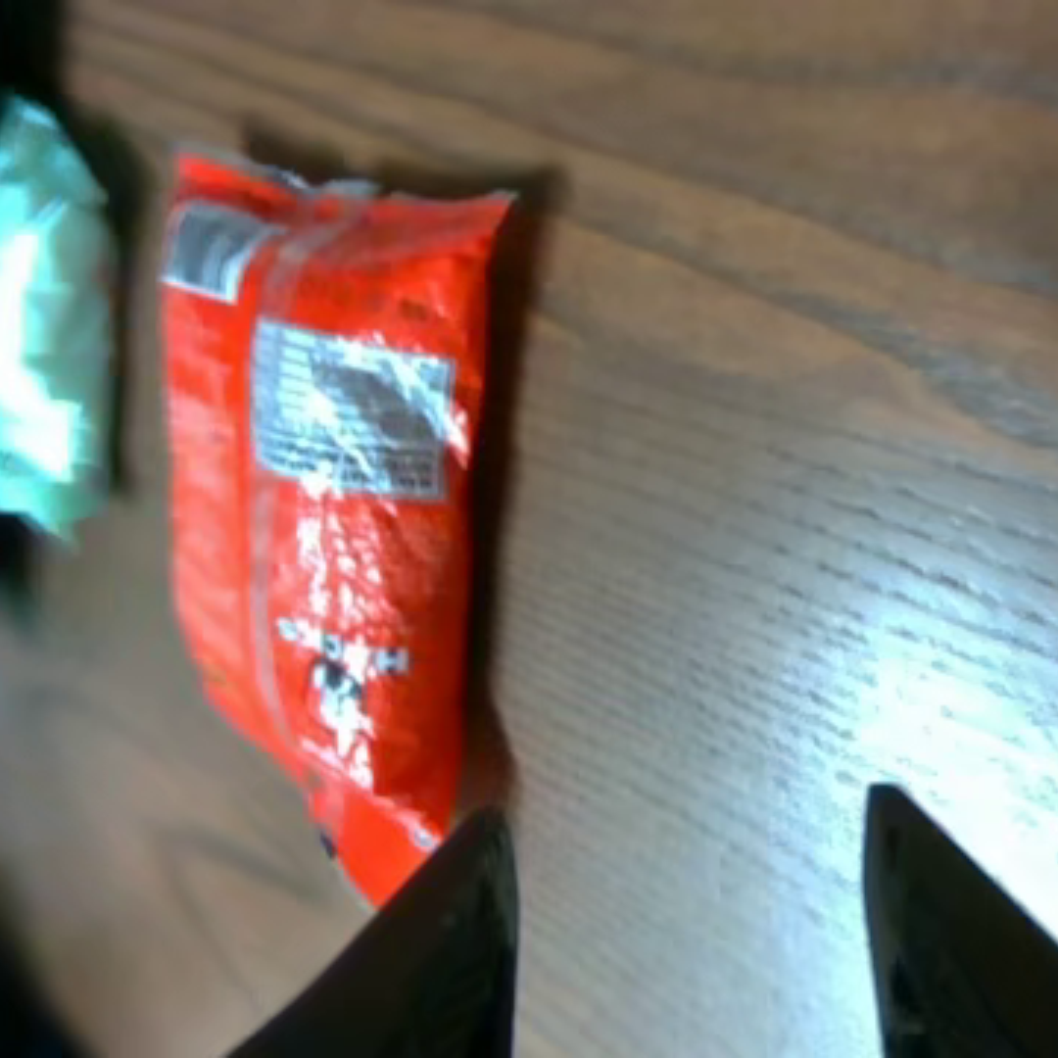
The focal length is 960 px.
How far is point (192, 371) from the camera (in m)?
0.22
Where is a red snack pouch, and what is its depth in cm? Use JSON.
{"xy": [324, 280], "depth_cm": 18.6}
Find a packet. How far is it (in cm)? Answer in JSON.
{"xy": [36, 236], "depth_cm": 25.6}
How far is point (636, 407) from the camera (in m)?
0.18
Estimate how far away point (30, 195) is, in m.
0.26
